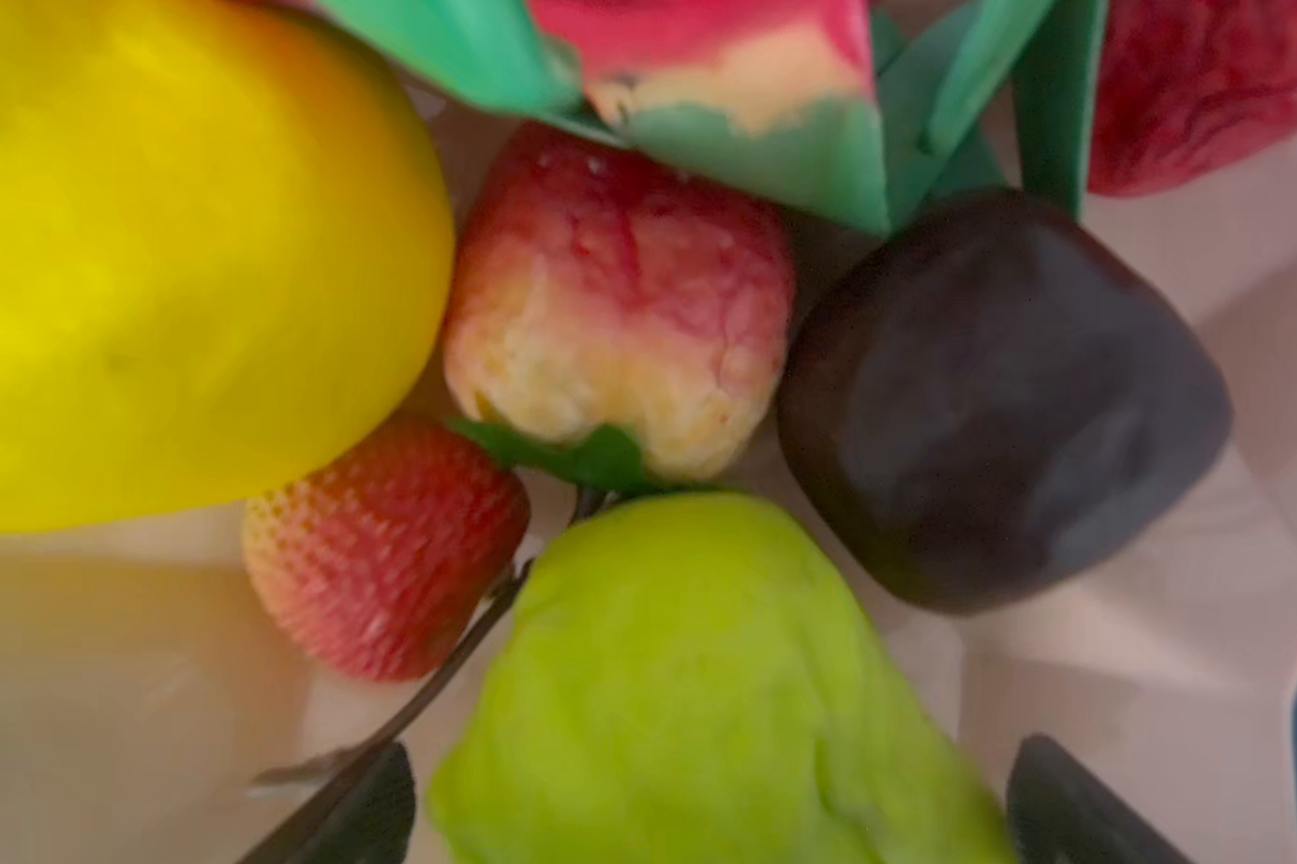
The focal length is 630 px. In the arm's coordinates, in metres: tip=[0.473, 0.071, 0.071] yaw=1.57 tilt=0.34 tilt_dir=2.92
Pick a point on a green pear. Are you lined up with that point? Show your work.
Green pear: pixel (709, 808)
Going straight down, the gripper lands at: (695, 777)
Gap right in the picture ≈ 0.000 m
Gap up in the picture ≈ 0.009 m (measured parallel to the ground, though from here the point appears below the landing spot)
Picture right, in the arm's axes = (cos(yaw), sin(yaw)) = (cos(1.57), sin(1.57)) = (0.001, 1.000)
Picture up, in the arm's axes = (-sin(yaw), cos(yaw)) = (-1.000, 0.001)
Move = gap right · picture right + gap up · picture up = 0.000 · (0.001, 1.000) + 0.009 · (-1.000, 0.001) = (-0.009, 0.000) m
New position = tip + move = (0.473, 0.071) + (-0.009, 0.000) = (0.464, 0.071) m
Distance to move = √((-0.009)² + 0.000²) = 0.009 m
Lined up (within 0.02 m)? 0.009 < 0.02, so yes
